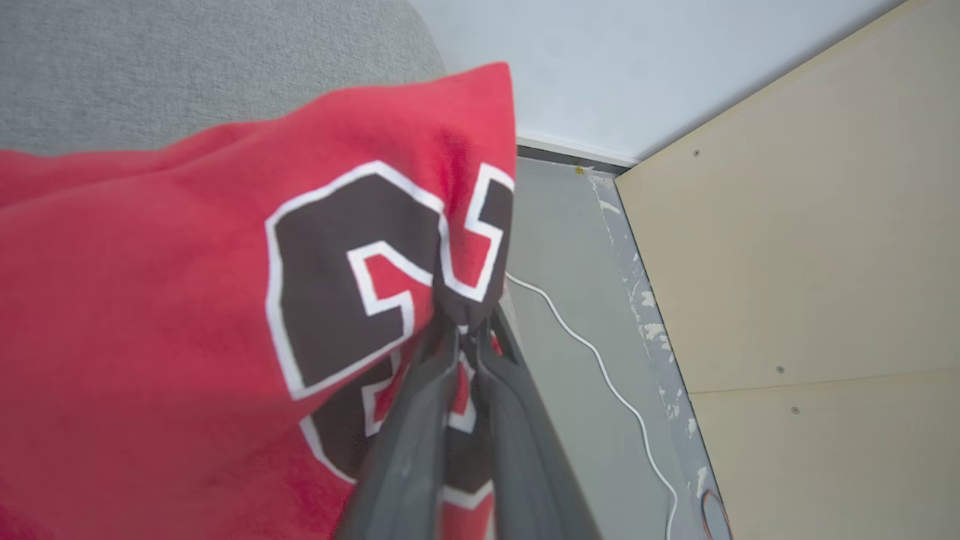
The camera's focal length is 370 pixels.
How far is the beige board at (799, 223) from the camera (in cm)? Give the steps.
Actual size ≈ 57.8 cm
Endpoints: (786, 75), (814, 382)
Apparent size = √((814 − 786)² + (382 − 75)²) = 308 px
Depth = focal length × actual size ÷ apparent size = 370 × 57.8 ÷ 308 = 69.4 cm
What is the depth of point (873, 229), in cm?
59.1
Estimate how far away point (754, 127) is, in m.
0.708
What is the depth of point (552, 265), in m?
0.754
